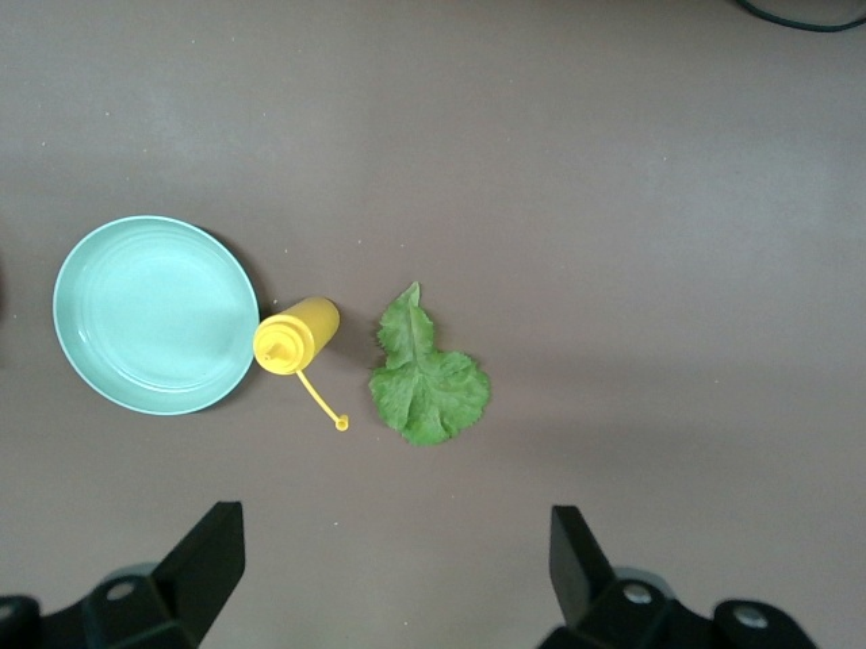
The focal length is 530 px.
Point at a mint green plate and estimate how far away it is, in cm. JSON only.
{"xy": [154, 303], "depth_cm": 52.6}
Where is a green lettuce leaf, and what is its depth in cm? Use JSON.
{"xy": [430, 392], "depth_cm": 54.7}
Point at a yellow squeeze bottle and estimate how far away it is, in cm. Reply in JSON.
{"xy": [290, 338], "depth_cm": 39.1}
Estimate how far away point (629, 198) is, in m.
0.525
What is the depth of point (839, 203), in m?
0.531
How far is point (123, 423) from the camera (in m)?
0.555
